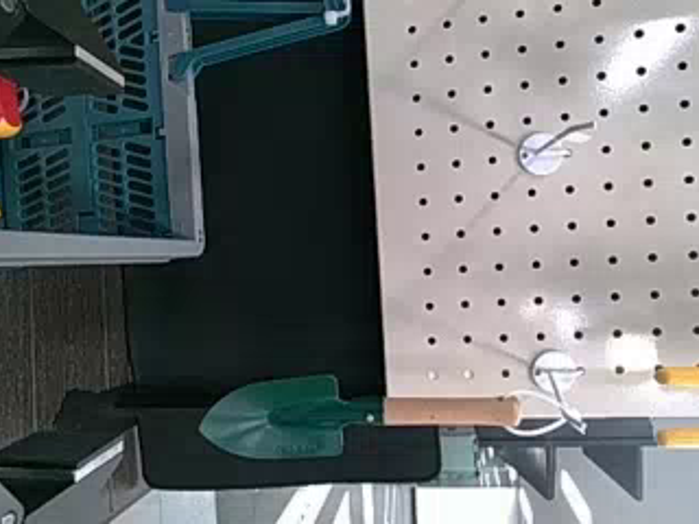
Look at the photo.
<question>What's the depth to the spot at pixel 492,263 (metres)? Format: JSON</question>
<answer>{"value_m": 0.38}</answer>
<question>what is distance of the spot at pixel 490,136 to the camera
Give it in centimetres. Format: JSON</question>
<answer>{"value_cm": 38}</answer>
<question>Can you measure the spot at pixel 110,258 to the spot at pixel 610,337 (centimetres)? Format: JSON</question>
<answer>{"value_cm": 36}</answer>
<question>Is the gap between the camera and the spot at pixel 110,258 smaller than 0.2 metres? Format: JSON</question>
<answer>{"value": false}</answer>
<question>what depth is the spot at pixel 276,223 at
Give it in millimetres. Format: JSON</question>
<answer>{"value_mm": 438}</answer>
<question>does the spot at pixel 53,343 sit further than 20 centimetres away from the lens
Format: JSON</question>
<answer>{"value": true}</answer>
